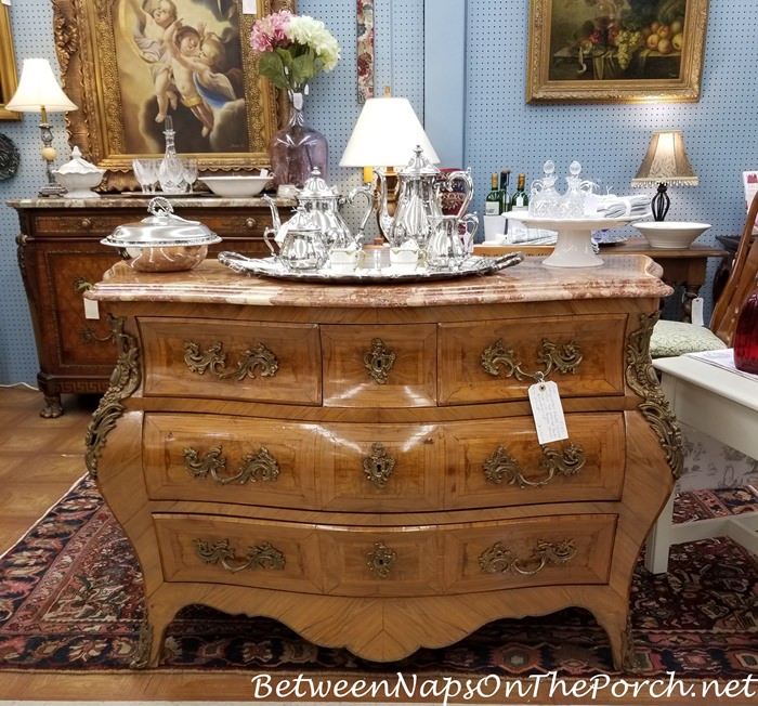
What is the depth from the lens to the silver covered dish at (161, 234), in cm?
202.0
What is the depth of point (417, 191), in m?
2.062
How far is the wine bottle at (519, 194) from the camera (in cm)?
419.9
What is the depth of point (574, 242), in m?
2.084
